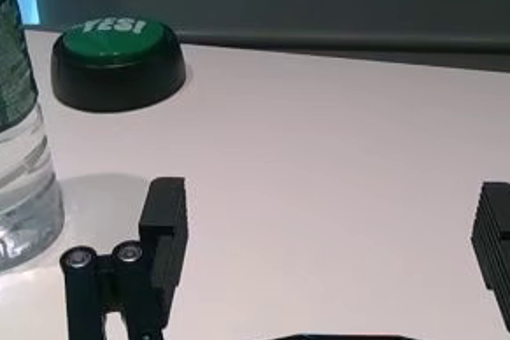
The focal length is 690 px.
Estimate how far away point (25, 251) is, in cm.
30.7
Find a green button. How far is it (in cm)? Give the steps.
Position in the image: (109, 41)
Endpoints: (63, 40), (160, 40)
Size in pixels = 160 − 63 = 97 px
Physical size ≈ 6.0 cm
Distance from the camera = focal length × physical size ÷ size in pixels = 690 × 6.0 ÷ 97 = 42.7 cm
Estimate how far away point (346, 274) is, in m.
0.302
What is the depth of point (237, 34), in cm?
82.4
